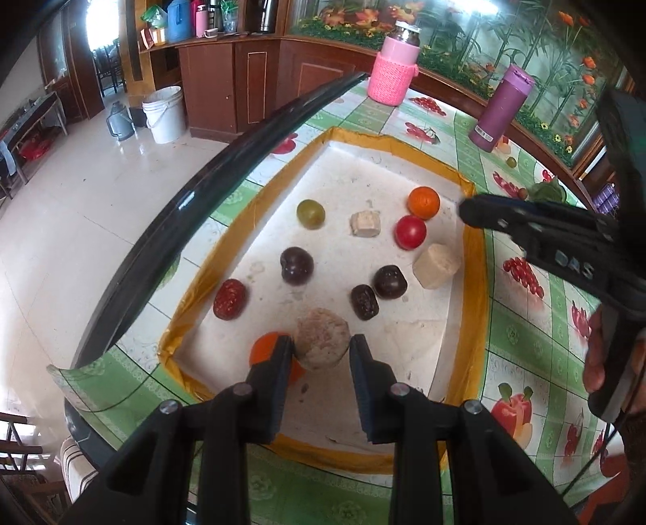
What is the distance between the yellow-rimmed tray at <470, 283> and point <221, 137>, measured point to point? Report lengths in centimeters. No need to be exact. 167
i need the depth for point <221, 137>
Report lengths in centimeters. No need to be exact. 135
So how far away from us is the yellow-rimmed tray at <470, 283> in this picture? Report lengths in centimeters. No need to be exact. 18
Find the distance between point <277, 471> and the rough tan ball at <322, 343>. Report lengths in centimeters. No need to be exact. 9
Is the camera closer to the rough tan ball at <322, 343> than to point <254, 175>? yes
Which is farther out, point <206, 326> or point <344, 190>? point <344, 190>
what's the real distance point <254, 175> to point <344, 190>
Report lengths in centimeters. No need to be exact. 10
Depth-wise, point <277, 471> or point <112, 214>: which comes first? point <277, 471>
